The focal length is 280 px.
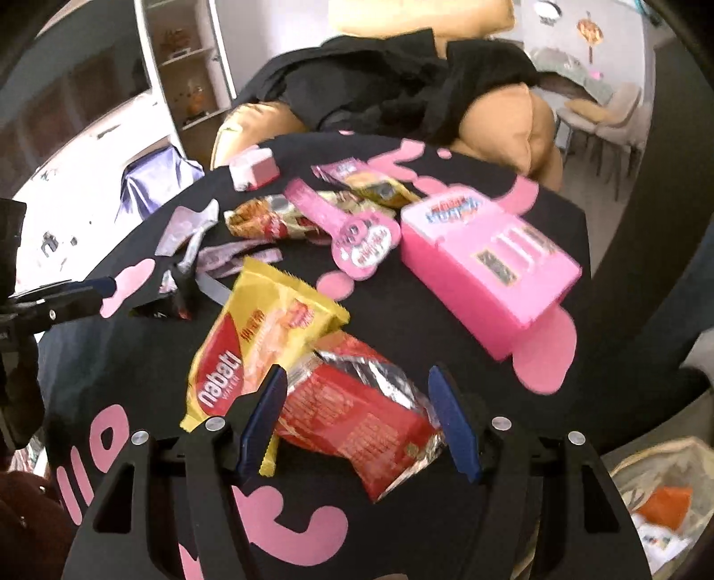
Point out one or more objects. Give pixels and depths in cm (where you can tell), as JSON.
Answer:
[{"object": "yellow Nabati wafer pack", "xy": [255, 339], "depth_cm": 16.0}, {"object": "pink box", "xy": [487, 263], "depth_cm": 13.8}, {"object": "lined trash basket", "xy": [661, 500]}, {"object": "pink round-headed packet", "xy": [353, 237], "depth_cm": 19.8}, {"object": "red foil wrapper", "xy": [357, 415], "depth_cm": 11.6}]

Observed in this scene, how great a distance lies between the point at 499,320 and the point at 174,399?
0.208 metres

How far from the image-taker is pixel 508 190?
10.71 inches

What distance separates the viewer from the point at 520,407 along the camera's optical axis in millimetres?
130

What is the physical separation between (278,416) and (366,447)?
41 millimetres

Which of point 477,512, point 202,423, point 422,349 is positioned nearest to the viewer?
point 202,423

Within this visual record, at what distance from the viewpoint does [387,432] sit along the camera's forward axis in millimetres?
111

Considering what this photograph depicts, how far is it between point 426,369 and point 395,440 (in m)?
0.054

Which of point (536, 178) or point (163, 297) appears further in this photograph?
point (536, 178)

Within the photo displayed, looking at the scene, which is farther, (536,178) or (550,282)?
(536,178)

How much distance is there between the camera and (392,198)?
0.740ft

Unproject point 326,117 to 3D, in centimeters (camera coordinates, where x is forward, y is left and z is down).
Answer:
(46.1, 6.2, -36.5)

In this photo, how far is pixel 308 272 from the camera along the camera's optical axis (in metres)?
0.210

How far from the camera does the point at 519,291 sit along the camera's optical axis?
0.411 feet

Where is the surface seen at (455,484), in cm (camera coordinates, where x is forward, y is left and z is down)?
(11.0, -4.9, 9.2)

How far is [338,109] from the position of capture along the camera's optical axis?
44.1cm

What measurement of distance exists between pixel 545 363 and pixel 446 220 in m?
0.114

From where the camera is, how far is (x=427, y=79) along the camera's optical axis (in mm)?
444
